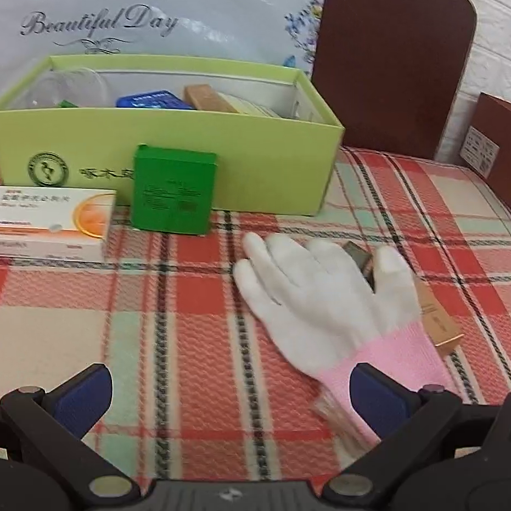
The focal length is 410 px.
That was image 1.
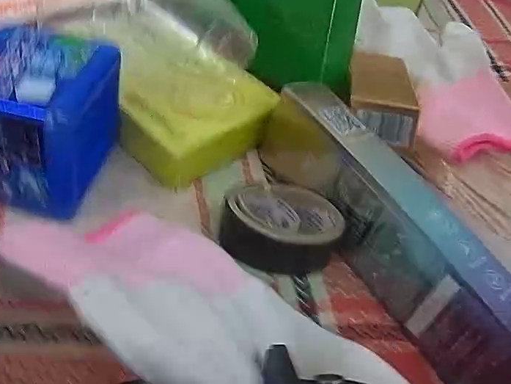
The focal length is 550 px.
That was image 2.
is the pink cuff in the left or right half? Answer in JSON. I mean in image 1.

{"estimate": "right"}

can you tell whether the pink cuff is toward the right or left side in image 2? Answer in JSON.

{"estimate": "left"}

